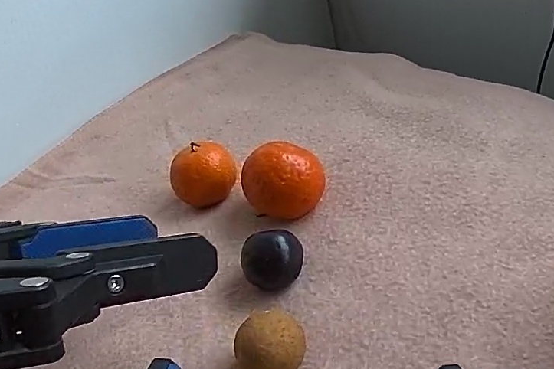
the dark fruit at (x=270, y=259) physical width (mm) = 27
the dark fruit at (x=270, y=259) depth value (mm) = 199
